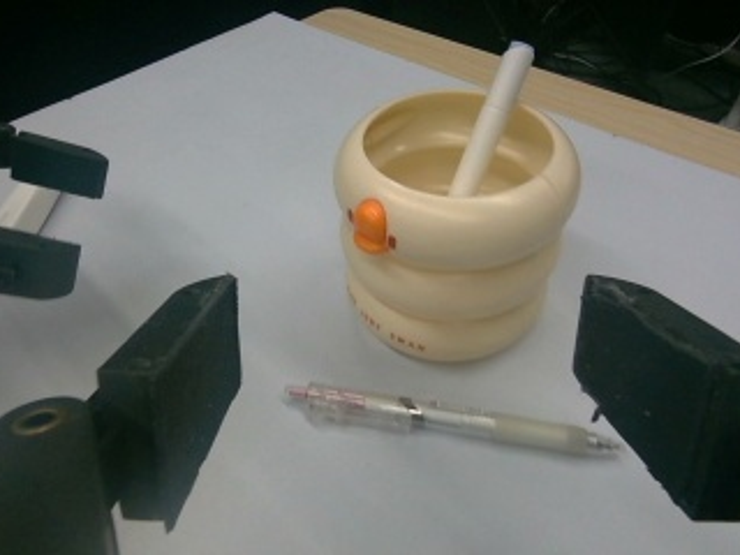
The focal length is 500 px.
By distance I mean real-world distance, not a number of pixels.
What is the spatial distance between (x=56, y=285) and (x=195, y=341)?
0.453 feet

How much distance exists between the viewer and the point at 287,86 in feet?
1.449

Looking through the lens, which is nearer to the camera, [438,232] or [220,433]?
[438,232]

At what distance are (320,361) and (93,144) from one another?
11.19 inches

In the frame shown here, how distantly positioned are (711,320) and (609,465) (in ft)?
0.340

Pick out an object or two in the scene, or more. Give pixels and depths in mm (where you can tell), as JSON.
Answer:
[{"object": "white pen", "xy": [491, 119], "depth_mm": 214}, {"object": "cream duck-faced holder", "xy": [459, 227], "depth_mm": 174}, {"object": "clear pen", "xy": [452, 412]}]

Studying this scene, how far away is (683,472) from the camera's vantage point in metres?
0.072

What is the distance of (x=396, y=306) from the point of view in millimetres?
216

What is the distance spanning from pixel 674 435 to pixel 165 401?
0.073 m

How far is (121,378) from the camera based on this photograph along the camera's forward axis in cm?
6.6

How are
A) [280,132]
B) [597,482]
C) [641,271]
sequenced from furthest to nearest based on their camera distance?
[280,132] → [641,271] → [597,482]

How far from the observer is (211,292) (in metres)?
0.088

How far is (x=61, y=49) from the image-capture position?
0.857 meters

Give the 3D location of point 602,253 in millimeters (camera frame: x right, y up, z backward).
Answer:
(134, 14, -291)

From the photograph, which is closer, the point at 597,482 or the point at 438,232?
the point at 438,232

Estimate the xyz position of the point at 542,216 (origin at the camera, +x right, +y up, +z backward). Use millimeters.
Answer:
(63, 22, -185)

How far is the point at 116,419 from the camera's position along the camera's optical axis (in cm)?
6.7

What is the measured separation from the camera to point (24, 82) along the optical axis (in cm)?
83.8
